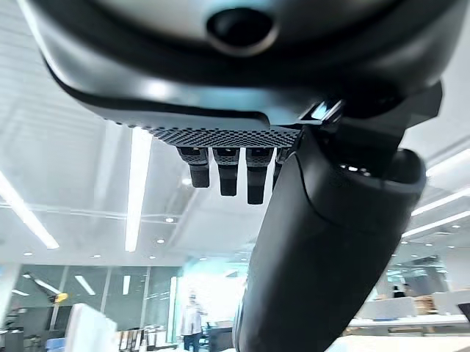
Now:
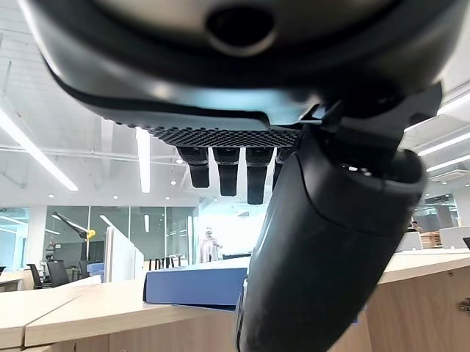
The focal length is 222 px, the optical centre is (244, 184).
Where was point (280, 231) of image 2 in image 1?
on the gripper
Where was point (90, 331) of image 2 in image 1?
out of view
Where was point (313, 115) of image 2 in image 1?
on the gripper
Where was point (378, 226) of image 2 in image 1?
on the gripper
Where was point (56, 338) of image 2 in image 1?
out of view
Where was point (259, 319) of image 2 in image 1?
on the gripper
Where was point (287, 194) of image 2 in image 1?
on the gripper
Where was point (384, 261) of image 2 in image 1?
on the gripper
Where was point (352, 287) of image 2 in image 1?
on the gripper
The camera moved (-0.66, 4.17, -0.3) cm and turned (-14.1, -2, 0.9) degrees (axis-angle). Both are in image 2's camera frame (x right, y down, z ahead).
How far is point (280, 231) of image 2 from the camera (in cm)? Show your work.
Same point in image 1: it moves with the camera, so can't triangulate
Estimated depth ≈ 6.5 cm
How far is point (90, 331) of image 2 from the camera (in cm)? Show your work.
Same point in image 1: out of view, so can't triangulate
Estimated depth ≈ 19.8 cm
